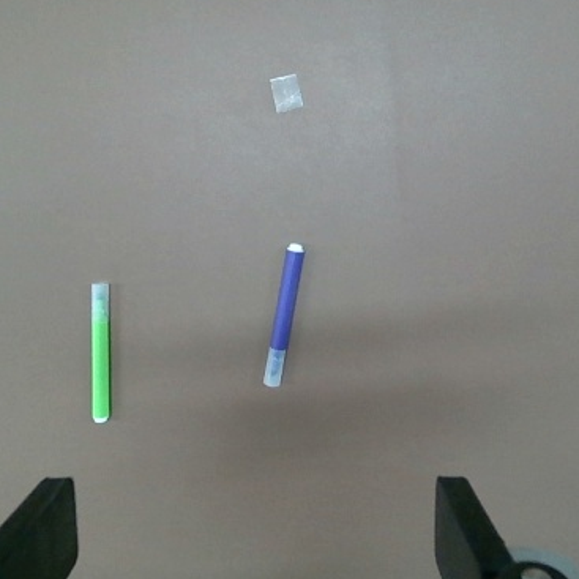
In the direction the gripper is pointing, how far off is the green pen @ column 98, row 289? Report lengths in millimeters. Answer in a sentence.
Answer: The along-axis distance from the fingertips to the green pen @ column 98, row 289 works out to 403 millimetres.
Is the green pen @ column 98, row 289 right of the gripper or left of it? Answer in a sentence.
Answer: With respect to the fingers, the green pen @ column 98, row 289 is located on the left.
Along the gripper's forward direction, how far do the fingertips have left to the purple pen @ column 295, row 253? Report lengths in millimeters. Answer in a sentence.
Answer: For the fingertips to be even with the purple pen @ column 295, row 253, the arm must advance 385 millimetres.
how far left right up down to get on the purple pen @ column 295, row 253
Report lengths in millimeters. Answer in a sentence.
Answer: Depth aside, aligning with the purple pen @ column 295, row 253 needs a move of 10 millimetres right and 35 millimetres up.
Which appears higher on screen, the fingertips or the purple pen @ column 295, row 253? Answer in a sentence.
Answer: The purple pen @ column 295, row 253 is higher in the photo.
